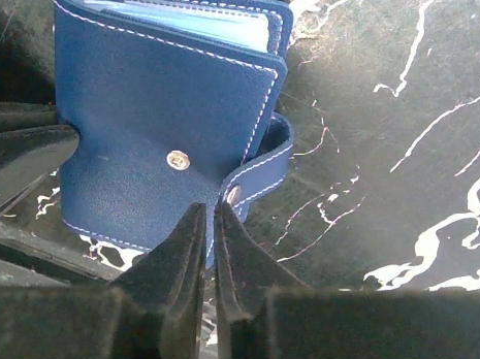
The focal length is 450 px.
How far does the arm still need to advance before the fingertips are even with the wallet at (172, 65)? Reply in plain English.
Around 1.2 in to go.
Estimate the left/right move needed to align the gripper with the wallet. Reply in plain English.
Probably 0.4 in left.
